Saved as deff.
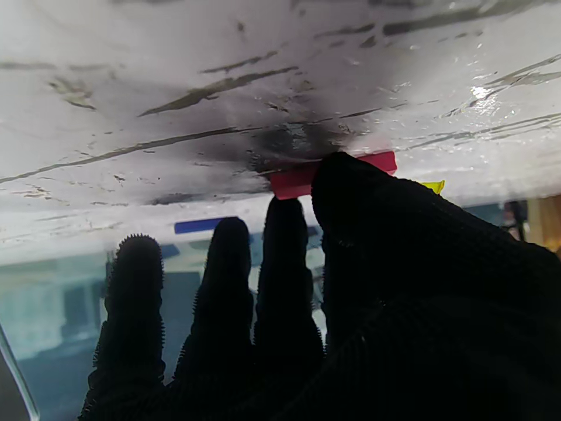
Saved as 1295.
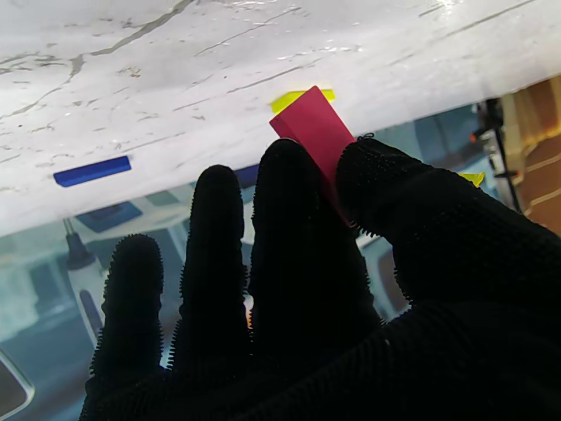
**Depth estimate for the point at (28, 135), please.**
129 mm, roughly.

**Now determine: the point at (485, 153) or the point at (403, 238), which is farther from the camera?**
I think the point at (485, 153).

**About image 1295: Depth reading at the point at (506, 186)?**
It's 1118 mm away.

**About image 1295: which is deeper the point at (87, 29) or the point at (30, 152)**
The point at (30, 152) is deeper.

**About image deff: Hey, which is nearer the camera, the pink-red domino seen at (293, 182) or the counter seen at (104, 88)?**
That would be the counter.

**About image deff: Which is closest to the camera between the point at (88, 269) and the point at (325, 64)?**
The point at (325, 64), it seems.

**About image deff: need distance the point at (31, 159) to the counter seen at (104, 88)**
Just about 36 mm.

